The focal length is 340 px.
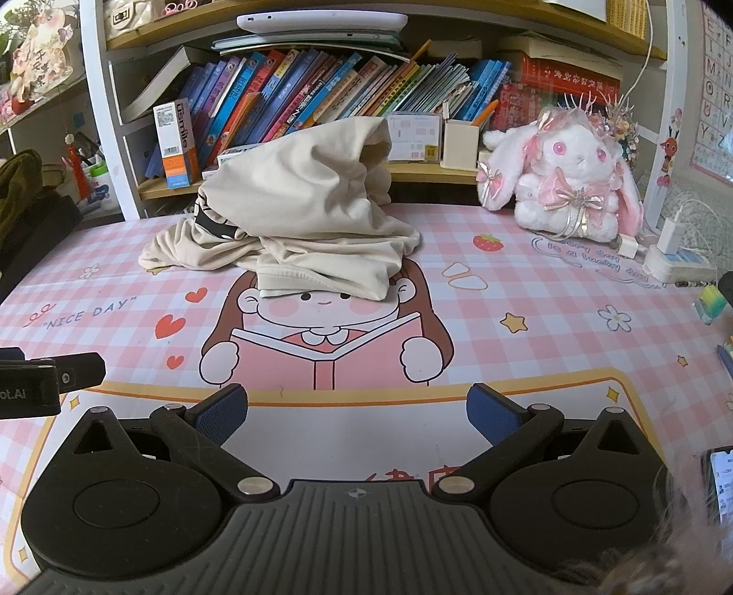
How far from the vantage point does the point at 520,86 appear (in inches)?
16.00

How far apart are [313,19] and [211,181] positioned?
23.8cm

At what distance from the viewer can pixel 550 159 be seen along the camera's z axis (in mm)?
347

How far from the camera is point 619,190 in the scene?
33.3 cm

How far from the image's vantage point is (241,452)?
0.633 ft

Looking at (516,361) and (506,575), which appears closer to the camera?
(506,575)

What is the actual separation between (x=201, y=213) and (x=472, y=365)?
31.2 cm

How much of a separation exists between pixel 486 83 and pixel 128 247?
1.951 feet

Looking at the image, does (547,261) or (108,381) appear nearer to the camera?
(108,381)

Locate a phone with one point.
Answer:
(719, 481)

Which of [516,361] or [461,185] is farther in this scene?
[461,185]

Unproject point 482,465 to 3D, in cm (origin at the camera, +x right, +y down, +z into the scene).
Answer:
(2.7, 3.3, 6.2)

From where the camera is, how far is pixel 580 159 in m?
0.327

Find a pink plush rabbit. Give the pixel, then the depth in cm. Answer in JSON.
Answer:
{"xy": [568, 179], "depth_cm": 34.4}

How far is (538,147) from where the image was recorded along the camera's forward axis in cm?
35.2

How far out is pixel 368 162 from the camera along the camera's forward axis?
343mm

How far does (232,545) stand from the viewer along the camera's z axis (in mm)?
40

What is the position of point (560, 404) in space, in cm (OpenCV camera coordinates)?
(15.1, 7.3, 20.9)

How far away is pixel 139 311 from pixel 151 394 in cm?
11.8
